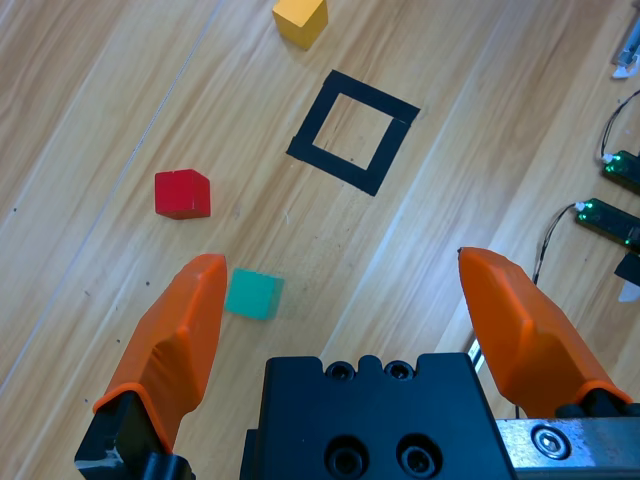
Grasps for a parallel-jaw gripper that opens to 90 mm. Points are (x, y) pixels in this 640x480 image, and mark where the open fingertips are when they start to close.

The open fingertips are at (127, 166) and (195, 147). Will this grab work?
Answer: No

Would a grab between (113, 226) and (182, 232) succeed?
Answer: No

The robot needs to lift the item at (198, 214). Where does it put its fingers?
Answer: [[153, 202], [224, 185]]

